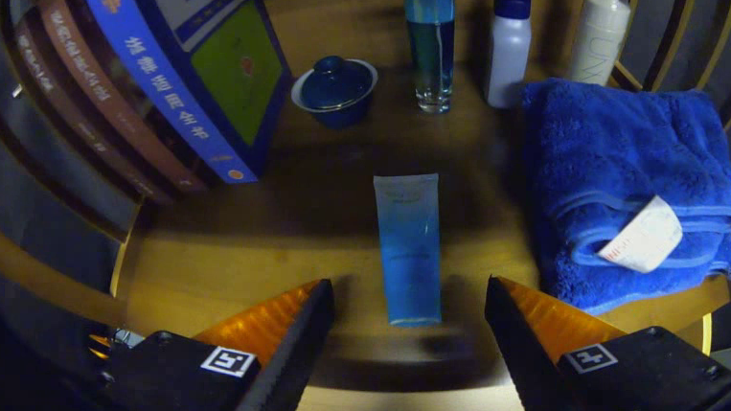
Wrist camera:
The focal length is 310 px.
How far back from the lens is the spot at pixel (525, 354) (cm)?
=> 8.8 cm.
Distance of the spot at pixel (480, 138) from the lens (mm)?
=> 266 mm.
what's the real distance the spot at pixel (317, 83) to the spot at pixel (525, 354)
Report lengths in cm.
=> 28.2 cm.
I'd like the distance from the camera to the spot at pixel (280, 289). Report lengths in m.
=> 0.228 m.
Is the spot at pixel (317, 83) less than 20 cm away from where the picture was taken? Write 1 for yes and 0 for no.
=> 0
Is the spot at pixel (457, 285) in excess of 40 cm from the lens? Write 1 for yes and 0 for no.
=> 0
